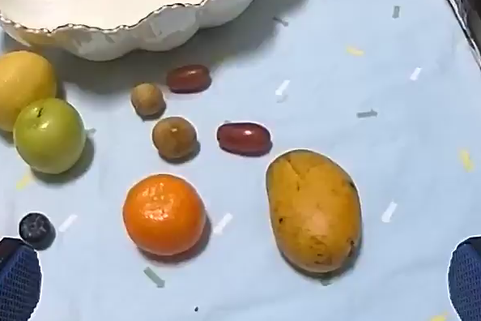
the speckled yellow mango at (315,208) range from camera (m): 0.247
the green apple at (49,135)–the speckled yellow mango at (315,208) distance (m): 0.163
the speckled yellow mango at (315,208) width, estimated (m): 0.047
